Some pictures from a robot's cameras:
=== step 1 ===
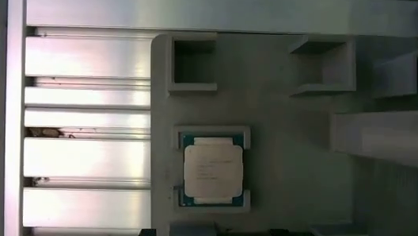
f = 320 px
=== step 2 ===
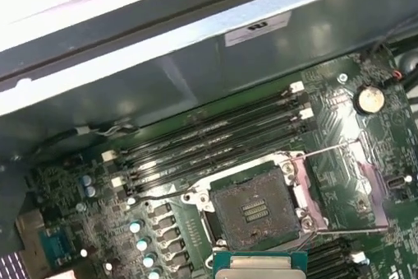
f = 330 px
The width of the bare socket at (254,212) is 58 millimetres.
